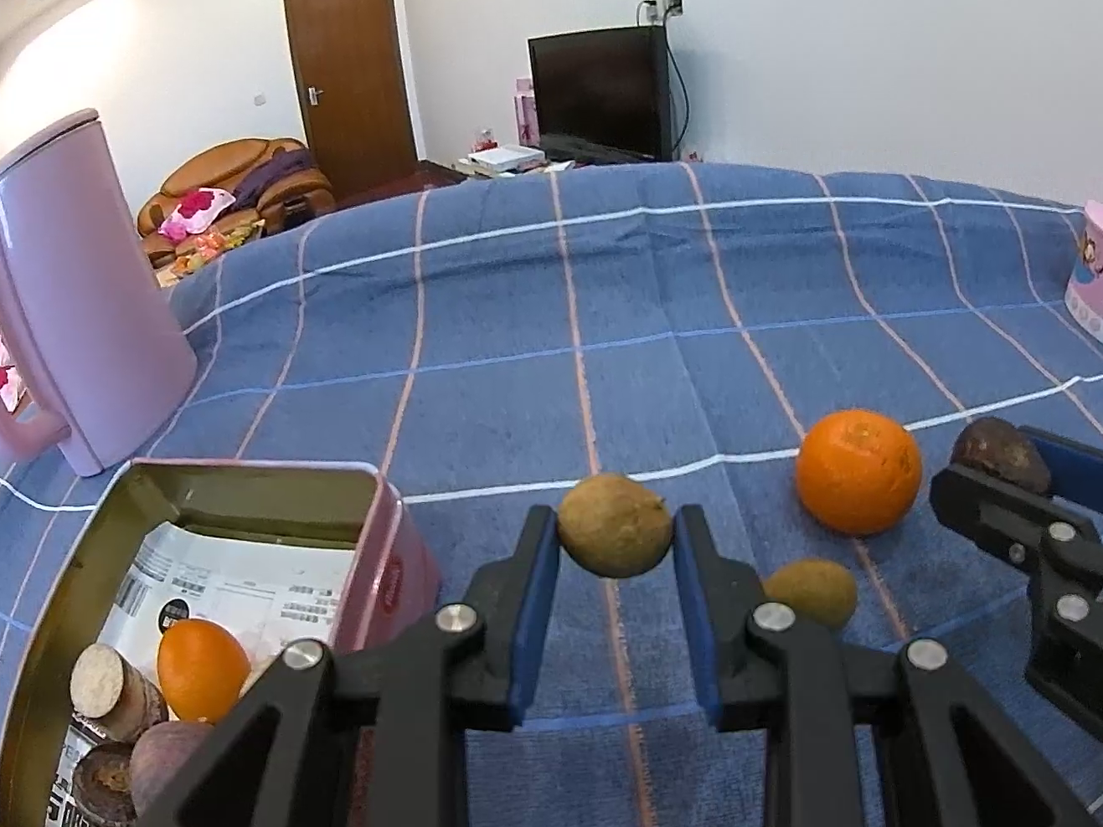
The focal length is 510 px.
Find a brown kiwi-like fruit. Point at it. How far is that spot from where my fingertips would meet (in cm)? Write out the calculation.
Where the fingertips would meet: at (613, 524), depth ≈ 13.1 cm
Brown kiwi-like fruit: at (614, 525), depth ≈ 11.0 cm
Ahead = object depth - fingertip depth = 11.0 - 13.1 = -2.1 cm
Right of the fingertips ≈ 0.0 cm
Down from the fingertips ≈ -0.5 cm
Distance = sqrt(ahead^2 + right^2 + down^2) = sqrt((-2.1)^2 + 0.0^2 + (-0.5)^2) = 2.2 cm
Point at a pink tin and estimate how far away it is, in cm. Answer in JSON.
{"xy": [210, 490], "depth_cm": 15.4}
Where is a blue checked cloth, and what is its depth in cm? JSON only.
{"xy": [629, 322], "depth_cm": 27.7}
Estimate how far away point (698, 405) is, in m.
0.22
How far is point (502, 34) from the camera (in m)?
2.10
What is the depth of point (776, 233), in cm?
30.0
